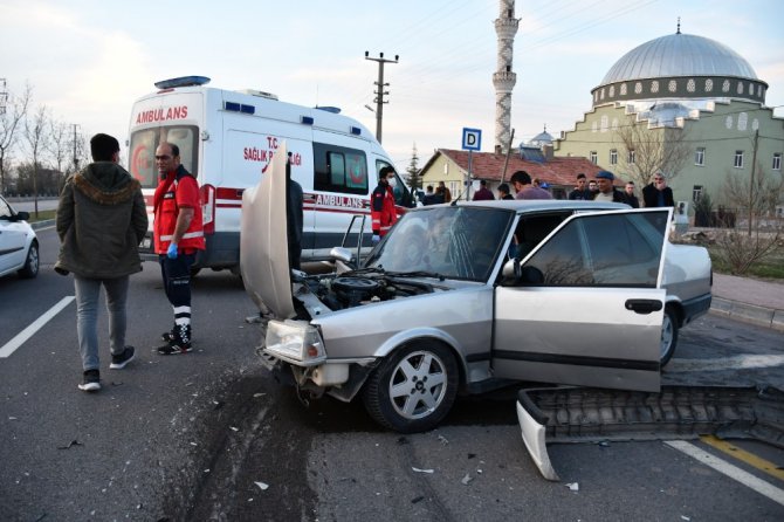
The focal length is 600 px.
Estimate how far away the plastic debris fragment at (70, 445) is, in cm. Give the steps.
Opposite edges: (58, 448), (82, 442)
Real size ≈ 14.6 cm
Apparent size = sqrt((82 - 58)^2 + (448 - 442)^2) = 25 px
Depth = focal length * real size / apparent size = 600 * 14.6 / 25 = 350.4 cm
